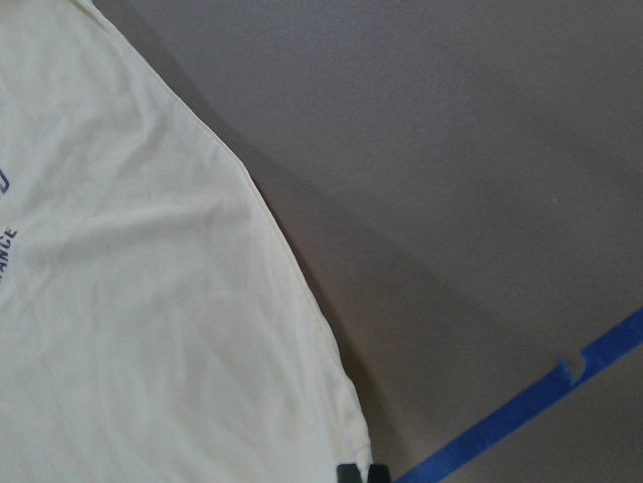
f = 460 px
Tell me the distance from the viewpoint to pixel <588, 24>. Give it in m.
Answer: Approximately 0.187 m
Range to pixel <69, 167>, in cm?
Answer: Approximately 26.3 cm
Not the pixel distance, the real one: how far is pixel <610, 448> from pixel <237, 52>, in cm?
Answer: Approximately 23.9 cm
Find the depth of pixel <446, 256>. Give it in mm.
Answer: Approximately 198 mm
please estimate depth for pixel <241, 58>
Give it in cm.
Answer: Approximately 23.6 cm
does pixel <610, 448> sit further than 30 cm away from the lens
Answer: No
